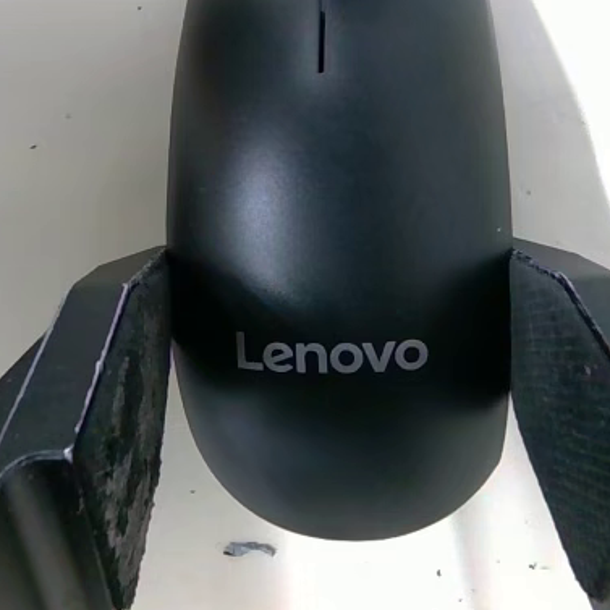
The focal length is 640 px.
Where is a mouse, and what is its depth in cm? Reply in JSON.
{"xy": [340, 201], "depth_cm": 8.6}
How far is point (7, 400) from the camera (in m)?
0.060
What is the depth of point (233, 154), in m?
0.093
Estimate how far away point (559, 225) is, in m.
0.117
